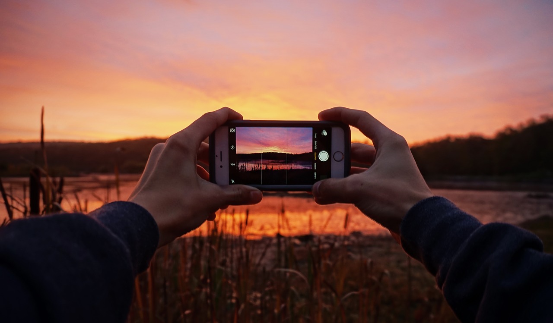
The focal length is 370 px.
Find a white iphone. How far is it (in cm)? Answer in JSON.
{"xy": [278, 153], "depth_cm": 38.2}
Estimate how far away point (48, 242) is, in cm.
19.0
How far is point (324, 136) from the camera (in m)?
0.388
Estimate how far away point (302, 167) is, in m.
0.384
